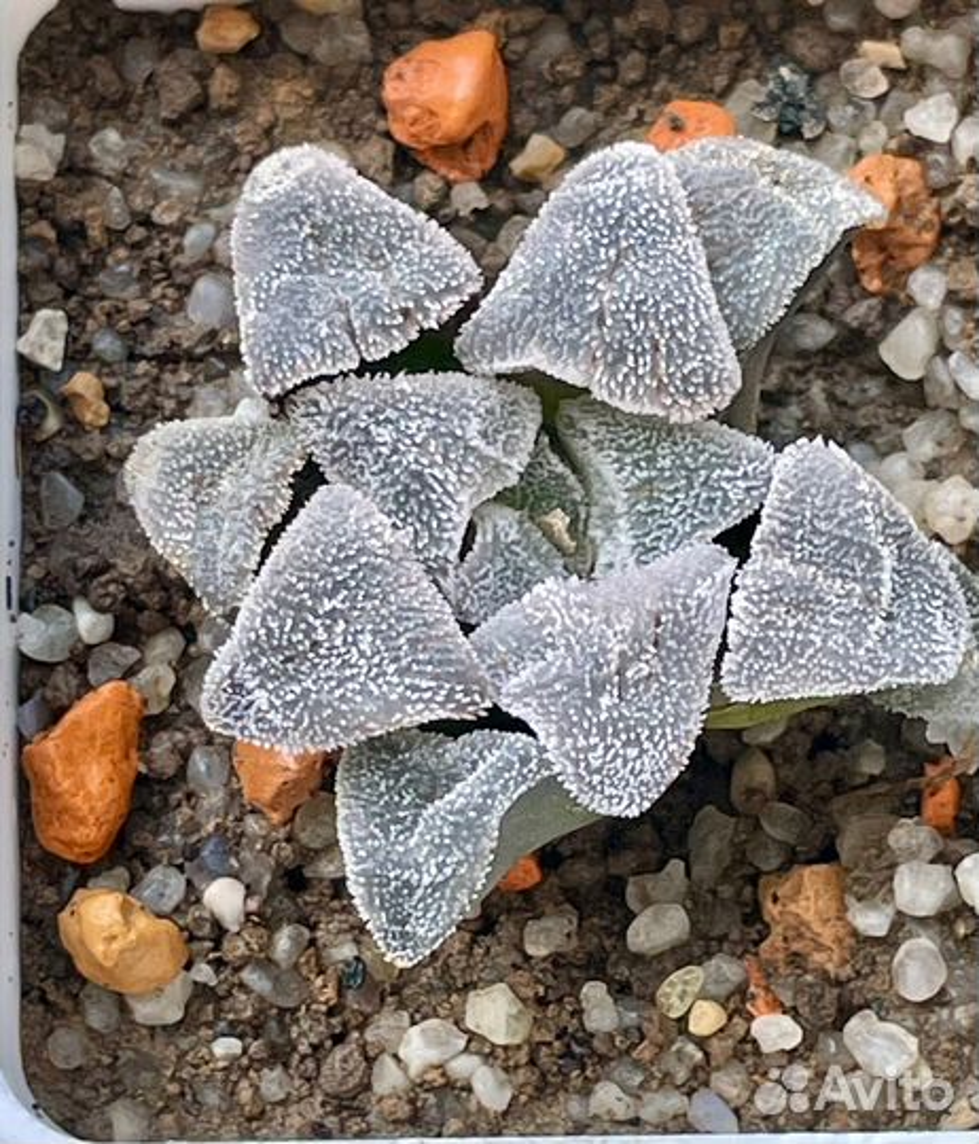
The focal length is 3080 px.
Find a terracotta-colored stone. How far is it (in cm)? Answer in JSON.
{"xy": [85, 772], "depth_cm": 21.8}
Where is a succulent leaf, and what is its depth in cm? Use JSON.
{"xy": [340, 638], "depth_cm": 19.8}
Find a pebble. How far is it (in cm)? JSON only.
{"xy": [880, 1045], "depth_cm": 21.6}
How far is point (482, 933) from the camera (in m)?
0.221
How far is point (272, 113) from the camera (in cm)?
22.6
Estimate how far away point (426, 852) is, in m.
0.197
